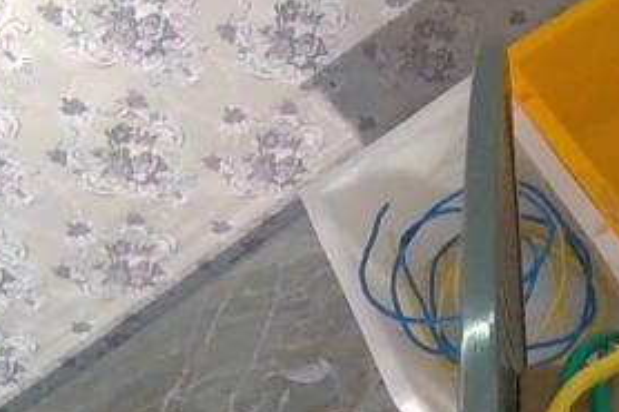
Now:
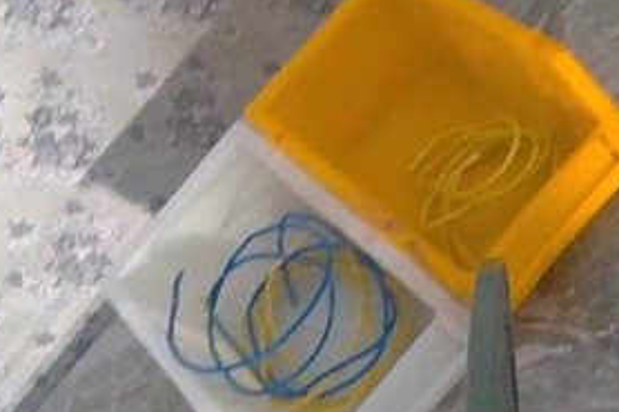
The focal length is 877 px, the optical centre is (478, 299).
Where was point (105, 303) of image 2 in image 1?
[288, 211]
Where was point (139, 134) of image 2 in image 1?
[372, 51]
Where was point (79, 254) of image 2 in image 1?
[278, 155]
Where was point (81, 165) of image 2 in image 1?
[309, 68]
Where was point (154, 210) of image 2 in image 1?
[362, 130]
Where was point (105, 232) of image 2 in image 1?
[309, 139]
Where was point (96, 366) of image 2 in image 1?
[264, 269]
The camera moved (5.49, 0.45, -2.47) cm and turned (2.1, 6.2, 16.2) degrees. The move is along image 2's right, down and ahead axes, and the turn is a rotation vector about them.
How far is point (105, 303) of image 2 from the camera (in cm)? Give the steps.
In image 1: (288, 211)
Lens distortion: small
With the camera's turn undone = (288, 211) rotated by (-2.1, -6.2, -16.2) degrees = (174, 312)
Parallax in x = 174 - 105 = 69 px
Pixels from centre = 174 - 478 = -304 px
Depth = (focal length × move right - pixels from centre × move ahead) / parallax = (877 × 5.49 - (-304) × (-2.47)) / 69 = (4814.73 - 750.88) / 69 = 4063.85 / 69 = 58.9 cm
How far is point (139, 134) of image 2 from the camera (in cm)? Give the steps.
In image 1: (372, 51)
Lens distortion: small
With the camera's turn undone = (372, 51) rotated by (-2.1, -6.2, -16.2) degrees = (215, 133)
Parallax in x = 215 - 139 = 76 px
Pixels from centre = 215 - 478 = -263 px
Depth = (focal length × move right - pixels from centre × move ahead) / parallax = (877 × 5.49 - (-263) × (-2.47)) / 76 = (4814.73 - 649.61) / 76 = 4165.12 / 76 = 54.8 cm
